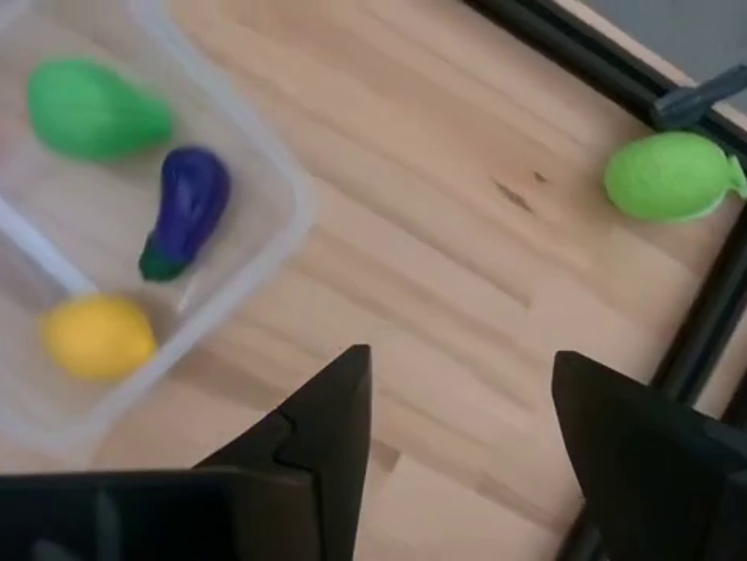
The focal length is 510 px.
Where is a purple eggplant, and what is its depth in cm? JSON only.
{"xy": [185, 209], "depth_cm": 25.5}
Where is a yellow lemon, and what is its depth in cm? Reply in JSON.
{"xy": [100, 337], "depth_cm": 24.4}
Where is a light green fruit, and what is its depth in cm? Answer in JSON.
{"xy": [668, 176], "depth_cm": 27.9}
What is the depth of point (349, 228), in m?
0.300
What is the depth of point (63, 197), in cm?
28.0
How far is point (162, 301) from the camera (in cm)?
28.7
